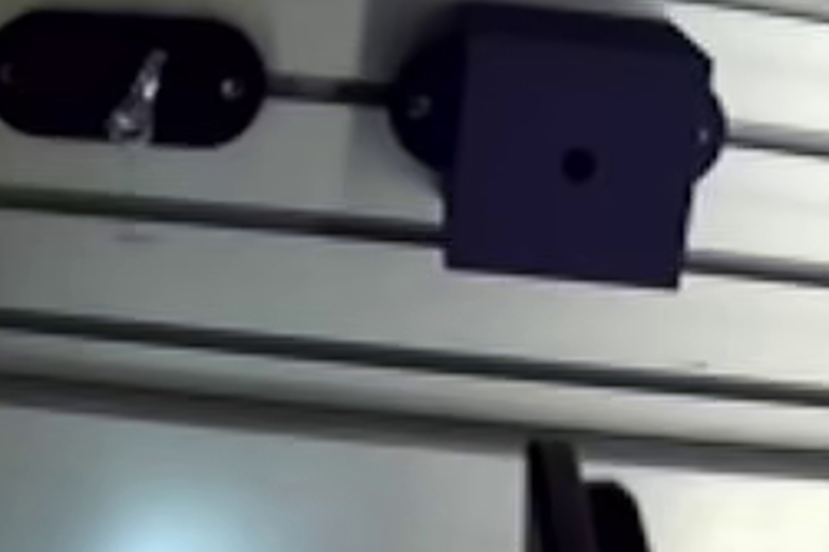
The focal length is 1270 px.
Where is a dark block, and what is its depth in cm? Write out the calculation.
Pixel: (586, 97)
Endpoints: (460, 135), (706, 158)
Size in the image = sqrt((706 - 460)^2 + (158 - 135)^2) = 247 px
Actual size ≈ 7.6 cm
Depth = focal length * actual size / size in the image = 1270 * 7.6 / 247 = 39.1 cm
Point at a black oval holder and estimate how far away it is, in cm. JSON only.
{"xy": [110, 77], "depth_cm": 42.7}
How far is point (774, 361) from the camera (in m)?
0.480
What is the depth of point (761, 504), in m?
0.491
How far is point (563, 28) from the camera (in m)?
0.394
